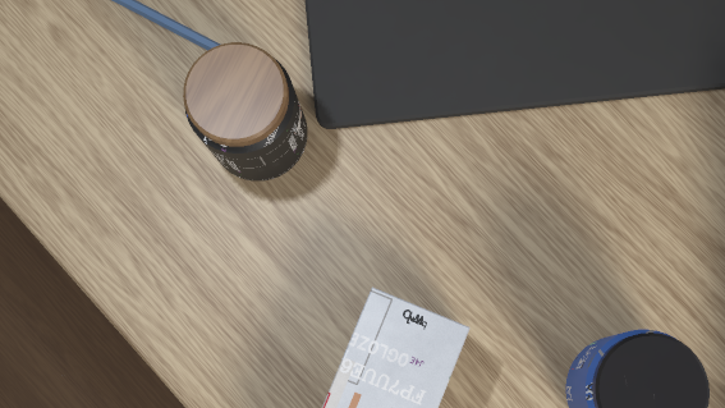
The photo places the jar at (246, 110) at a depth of 68.4 centimeters.
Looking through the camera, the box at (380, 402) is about 71.0 centimeters away.
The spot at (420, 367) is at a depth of 71.2 centimeters.
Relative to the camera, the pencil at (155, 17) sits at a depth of 81.4 centimeters.
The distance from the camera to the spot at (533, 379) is 76.9 centimeters.
